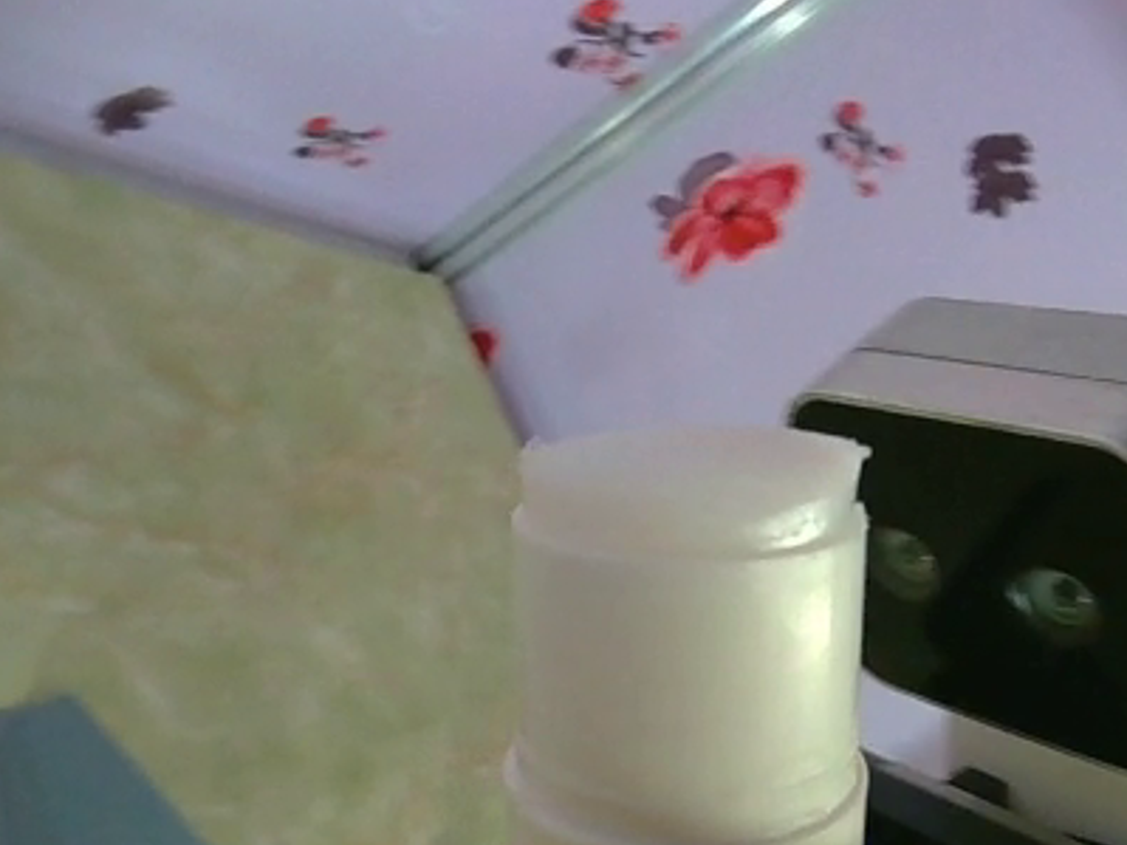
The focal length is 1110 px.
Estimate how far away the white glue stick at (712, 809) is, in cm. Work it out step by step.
Physical size ~ 2.2 cm
Endpoints: (512, 809), (862, 809)
Size in the image = 862 - 512 = 350 px
Depth = focal length * physical size / size in the image = 1110 * 2.2 / 350 = 7.0 cm
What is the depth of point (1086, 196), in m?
0.73
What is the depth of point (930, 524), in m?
0.11
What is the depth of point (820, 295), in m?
0.80
